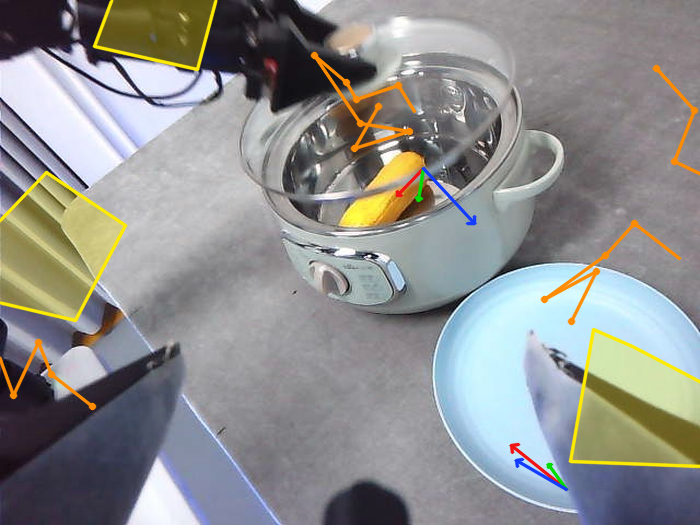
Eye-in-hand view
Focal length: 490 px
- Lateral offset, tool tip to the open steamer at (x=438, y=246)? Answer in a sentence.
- The left-right offset of the open steamer at (x=438, y=246) with respect to the end effector is 6.2 centimeters to the right.
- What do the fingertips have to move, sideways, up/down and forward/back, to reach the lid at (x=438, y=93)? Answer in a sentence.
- Expressed in the hand's own frame, the displacement to the lid at (x=438, y=93) is 7.8 centimeters to the right, 5.1 centimeters up and 38.7 centimeters forward.
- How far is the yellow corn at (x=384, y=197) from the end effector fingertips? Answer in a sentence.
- The yellow corn at (x=384, y=197) lies roughly 33.7 centimeters from the fingertips.
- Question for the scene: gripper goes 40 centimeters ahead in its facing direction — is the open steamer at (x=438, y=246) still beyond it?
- No
